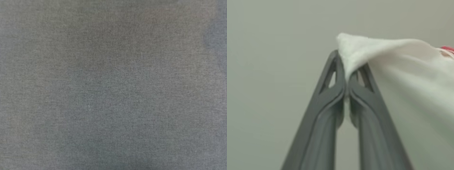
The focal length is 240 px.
What is the distance between the surface at (241, 89) and the surface at (283, 146), measured point to point?
a: 0.224 m
b: 0.445 m
c: 0.112 m
c: 0.112 m
Guess how far the surface at (379, 28) is from the lens.
a: 0.748 m
b: 3.003 m
c: 1.498 m
d: 0.373 m
d: 0.373 m
Is the surface at (283, 146) out past 0.28 m from the camera?
a: No
b: Yes
b: Yes
Estimate the true distance between the surface at (403, 29) and the surface at (274, 99).
a: 0.464 m
b: 0.236 m
b: 0.236 m
